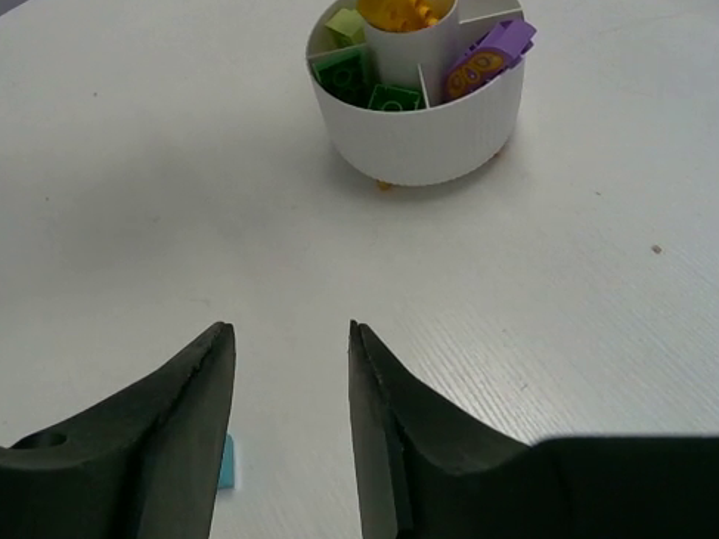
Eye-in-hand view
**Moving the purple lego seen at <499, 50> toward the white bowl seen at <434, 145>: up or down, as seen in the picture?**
down

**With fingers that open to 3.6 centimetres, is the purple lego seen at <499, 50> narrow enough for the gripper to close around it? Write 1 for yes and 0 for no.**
1

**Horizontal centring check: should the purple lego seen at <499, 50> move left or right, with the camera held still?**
left

